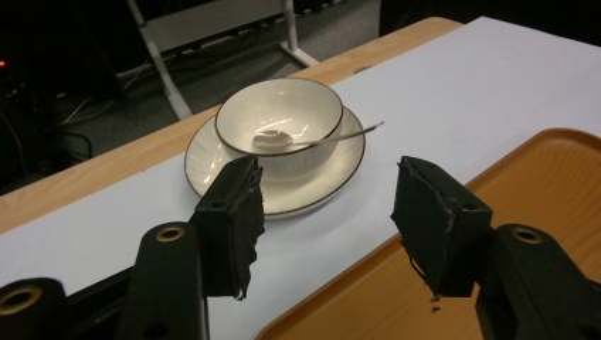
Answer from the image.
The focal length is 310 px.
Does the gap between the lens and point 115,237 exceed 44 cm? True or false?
False.
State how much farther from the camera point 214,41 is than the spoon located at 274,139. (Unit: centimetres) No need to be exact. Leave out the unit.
177
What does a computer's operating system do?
It manages the computer's hardware and lets other programs run.
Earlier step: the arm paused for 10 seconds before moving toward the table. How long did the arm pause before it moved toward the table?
The arm paused for 10 seconds.
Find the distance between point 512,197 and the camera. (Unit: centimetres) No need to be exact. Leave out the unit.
27
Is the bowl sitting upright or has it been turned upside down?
The bowl is sitting upright.
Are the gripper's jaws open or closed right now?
They are open
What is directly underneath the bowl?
A matching saucer
